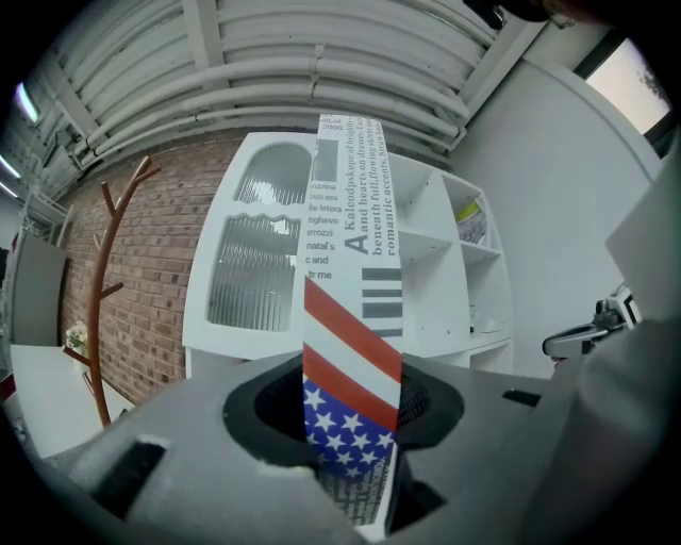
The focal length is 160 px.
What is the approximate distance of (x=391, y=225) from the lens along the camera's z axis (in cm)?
7.5

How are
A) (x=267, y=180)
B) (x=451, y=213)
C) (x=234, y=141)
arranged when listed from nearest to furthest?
(x=267, y=180), (x=451, y=213), (x=234, y=141)

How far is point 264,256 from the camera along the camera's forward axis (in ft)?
1.042

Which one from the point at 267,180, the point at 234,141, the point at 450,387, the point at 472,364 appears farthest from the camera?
the point at 234,141

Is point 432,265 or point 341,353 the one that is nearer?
point 341,353

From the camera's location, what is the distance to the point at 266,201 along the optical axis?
0.347 m

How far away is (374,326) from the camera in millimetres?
66

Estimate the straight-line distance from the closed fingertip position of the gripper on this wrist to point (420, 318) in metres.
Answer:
0.559

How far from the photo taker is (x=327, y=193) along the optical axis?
77 mm

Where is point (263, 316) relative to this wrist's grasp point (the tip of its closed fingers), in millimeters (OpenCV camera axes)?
(-159, 34, 180)

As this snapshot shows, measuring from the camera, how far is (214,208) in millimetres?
316

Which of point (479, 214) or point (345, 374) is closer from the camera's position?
point (345, 374)

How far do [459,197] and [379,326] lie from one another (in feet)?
2.773

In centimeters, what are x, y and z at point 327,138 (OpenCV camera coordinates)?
(-0.9, -8.6, 8.6)

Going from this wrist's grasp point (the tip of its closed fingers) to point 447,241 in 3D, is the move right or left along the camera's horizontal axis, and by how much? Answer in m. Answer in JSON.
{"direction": "right", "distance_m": 0.316}

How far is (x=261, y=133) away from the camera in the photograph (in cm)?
40.0

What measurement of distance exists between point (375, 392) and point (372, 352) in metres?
0.019

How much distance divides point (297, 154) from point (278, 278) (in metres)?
0.368

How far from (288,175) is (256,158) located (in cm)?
13.3

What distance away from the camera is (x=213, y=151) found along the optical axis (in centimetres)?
72.9

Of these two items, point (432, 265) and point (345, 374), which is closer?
point (345, 374)

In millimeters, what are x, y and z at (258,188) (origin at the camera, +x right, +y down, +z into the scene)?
(-210, -211, 355)

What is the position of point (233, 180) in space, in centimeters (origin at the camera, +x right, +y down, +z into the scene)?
(-28.3, -24.2, 34.3)

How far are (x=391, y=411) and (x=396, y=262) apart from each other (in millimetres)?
72

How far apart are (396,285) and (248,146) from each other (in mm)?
589

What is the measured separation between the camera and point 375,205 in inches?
2.98

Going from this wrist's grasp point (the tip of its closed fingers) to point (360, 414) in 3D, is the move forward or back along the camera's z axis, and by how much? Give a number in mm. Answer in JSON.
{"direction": "back", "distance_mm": 50}
